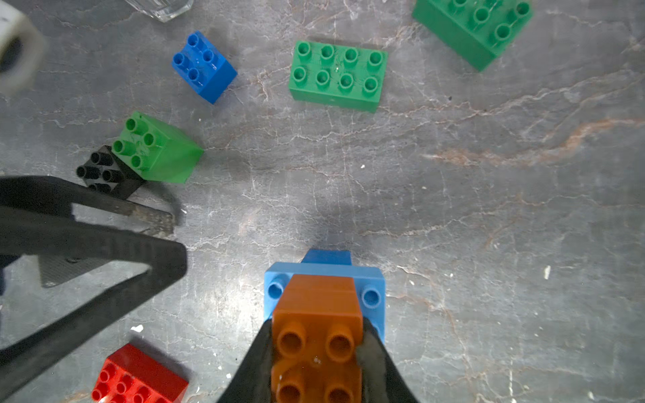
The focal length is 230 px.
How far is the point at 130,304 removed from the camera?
0.092m

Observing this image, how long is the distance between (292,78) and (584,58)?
19.9 centimetres

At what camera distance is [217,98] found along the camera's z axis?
0.605ft

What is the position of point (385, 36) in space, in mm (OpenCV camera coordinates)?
(52, -114, 168)

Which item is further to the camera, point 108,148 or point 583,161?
point 108,148

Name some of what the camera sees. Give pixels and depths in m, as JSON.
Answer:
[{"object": "black brick", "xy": [105, 170], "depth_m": 0.170}, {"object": "blue brick", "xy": [326, 256], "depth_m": 0.164}]

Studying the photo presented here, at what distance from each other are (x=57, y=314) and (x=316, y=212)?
25.3cm

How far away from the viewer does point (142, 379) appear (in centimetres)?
17.6

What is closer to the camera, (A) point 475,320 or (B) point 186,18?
(A) point 475,320

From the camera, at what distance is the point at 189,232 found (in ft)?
0.619

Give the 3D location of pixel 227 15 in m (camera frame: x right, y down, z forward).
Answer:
(-0.072, -0.140, 0.183)

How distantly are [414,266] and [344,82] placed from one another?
13.2 centimetres

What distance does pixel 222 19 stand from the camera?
0.601 ft

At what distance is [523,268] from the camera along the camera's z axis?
158mm

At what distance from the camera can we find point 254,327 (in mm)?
183

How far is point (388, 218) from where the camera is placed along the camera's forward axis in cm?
16.9

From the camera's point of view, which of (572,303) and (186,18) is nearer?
(572,303)

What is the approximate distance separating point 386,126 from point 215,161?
0.137 meters
